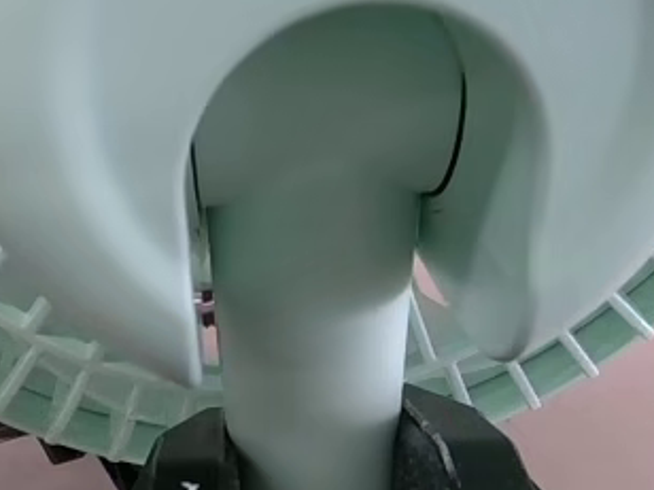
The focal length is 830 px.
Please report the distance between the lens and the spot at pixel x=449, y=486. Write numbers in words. Seven centimetres
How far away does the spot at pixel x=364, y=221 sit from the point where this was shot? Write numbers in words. Seven centimetres
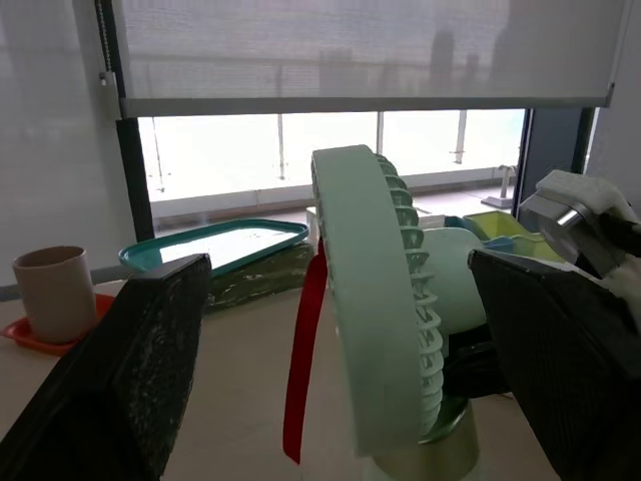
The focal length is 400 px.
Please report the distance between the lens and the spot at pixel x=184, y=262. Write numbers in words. Nine centimetres
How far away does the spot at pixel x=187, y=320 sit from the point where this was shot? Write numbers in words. Eight centimetres
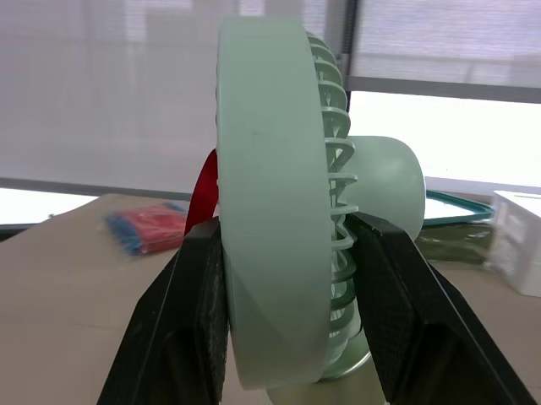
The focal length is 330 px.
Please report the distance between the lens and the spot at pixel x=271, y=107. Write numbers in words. Eight centimetres
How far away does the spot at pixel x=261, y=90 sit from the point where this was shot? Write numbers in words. Eight centimetres
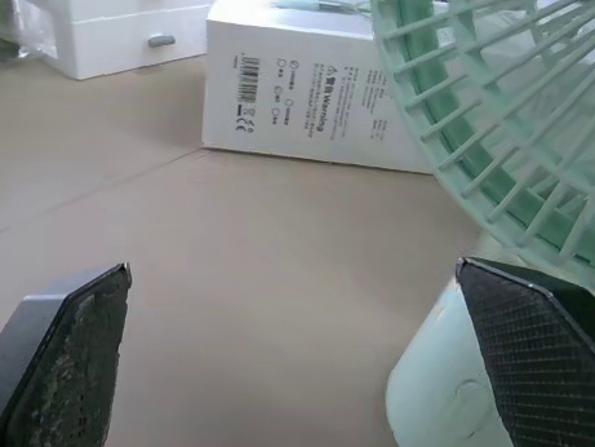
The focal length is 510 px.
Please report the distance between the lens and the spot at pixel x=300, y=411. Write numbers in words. Eighteen centimetres
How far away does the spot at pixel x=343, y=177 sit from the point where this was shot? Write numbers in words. Thirty-four centimetres
